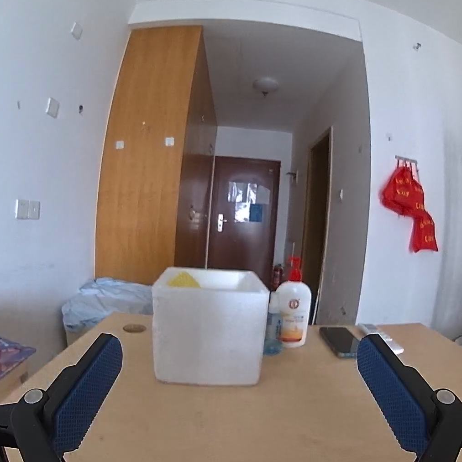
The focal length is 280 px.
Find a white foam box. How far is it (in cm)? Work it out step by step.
Position in the image: (207, 330)
Opposite edges: (152, 324), (264, 329)
Apparent span = √((264 − 152)² + (329 − 324)²) = 112 px
Real span ≈ 17.1 cm
Distance = focal length × real span / apparent span = 280 × 17.1 / 112 = 42.8 cm
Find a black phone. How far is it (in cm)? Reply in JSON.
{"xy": [344, 345], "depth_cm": 58.1}
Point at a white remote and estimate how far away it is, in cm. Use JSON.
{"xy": [367, 328], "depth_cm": 67.5}
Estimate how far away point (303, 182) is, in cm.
348.6
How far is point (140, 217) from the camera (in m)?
1.815
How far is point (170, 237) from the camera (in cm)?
184.0
